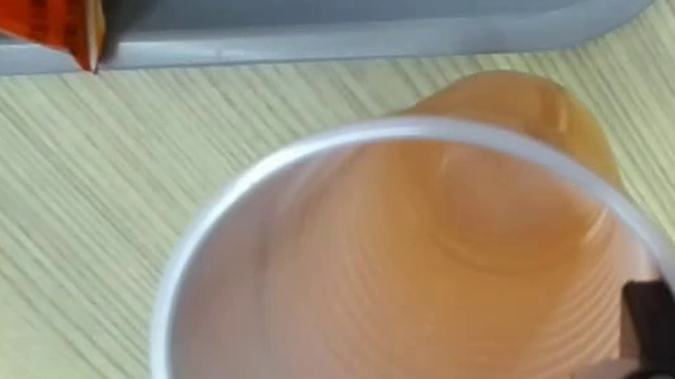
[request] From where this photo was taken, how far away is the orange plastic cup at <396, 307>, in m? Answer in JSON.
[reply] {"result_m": 0.230}
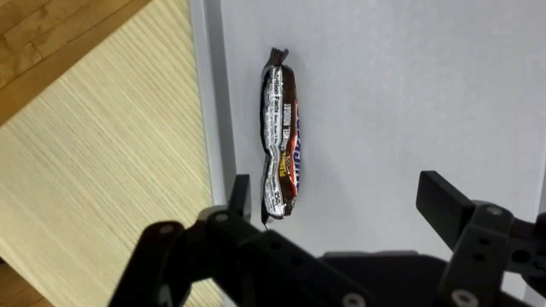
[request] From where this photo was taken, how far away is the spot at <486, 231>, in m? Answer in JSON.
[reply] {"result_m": 0.095}
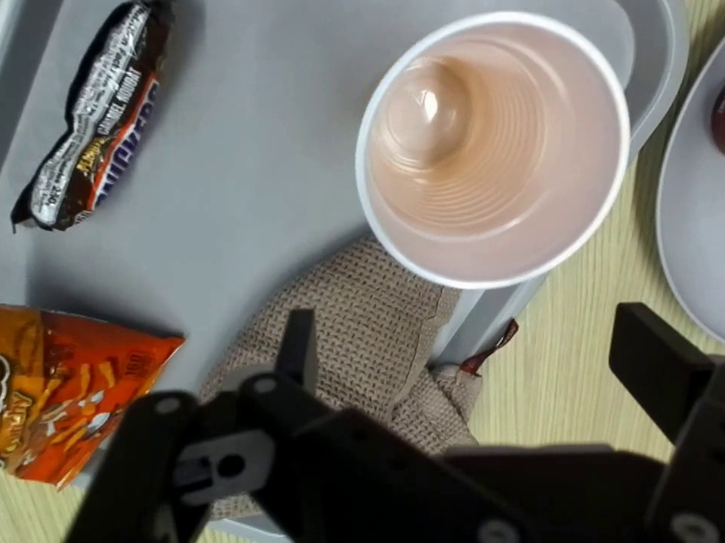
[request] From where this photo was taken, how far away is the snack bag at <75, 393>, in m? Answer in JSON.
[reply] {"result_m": 0.277}
